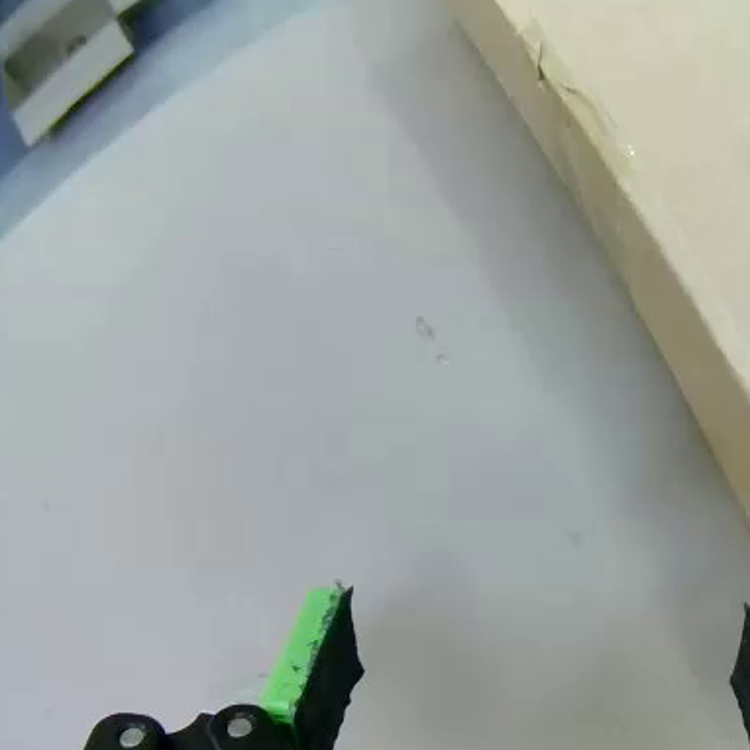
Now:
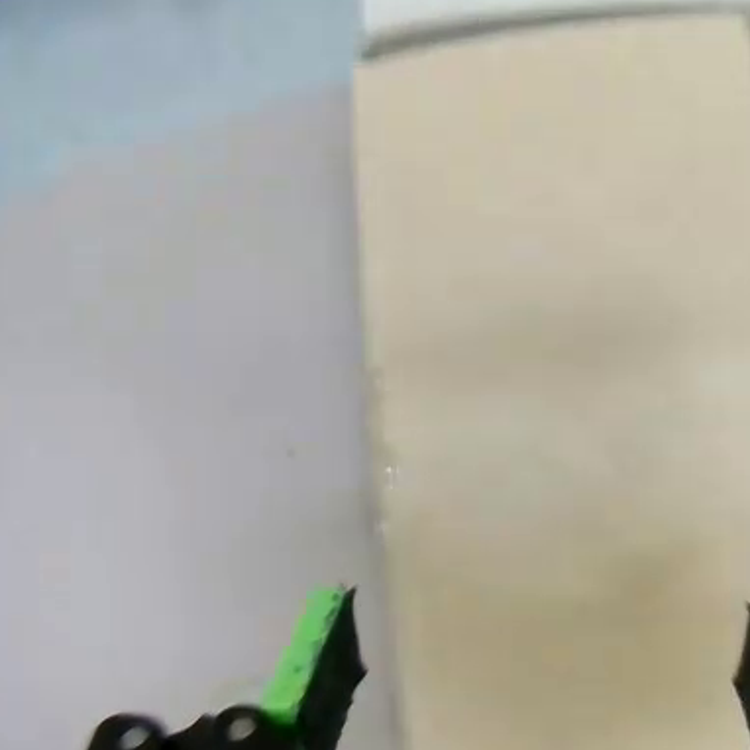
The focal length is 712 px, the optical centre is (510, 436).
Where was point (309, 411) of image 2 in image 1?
[437, 266]
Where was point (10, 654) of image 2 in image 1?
hidden
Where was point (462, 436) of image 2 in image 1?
[672, 22]
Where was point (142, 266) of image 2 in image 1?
[194, 204]
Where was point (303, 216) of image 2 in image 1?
[365, 87]
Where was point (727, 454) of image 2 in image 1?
out of view
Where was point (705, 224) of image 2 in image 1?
out of view
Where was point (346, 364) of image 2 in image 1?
[465, 201]
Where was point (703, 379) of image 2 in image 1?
out of view
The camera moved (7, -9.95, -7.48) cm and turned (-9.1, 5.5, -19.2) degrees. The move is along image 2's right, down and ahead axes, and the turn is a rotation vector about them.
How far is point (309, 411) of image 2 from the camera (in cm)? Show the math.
Same point in image 1: (437, 266)
Lens distortion: small
Without the rotation = (437, 266) rotated by (9.1, -5.5, 19.2) degrees = (446, 112)
Disparity in y = 112 - 411 = -299 px
Pixels from centre = 112 - 436 = -324 px
Depth = (focal length * move down - pixels from centre * move ahead) / disparity = (712 * (-9.95) - (-324) * (-7.48)) / (-299) = (-7084.4 - 2423.52) / (-299) = -9507.92 / (-299) = 31.8 cm
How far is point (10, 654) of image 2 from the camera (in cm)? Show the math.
Same point in image 1: hidden, so can't triangulate
Depth ~ 32.7 cm
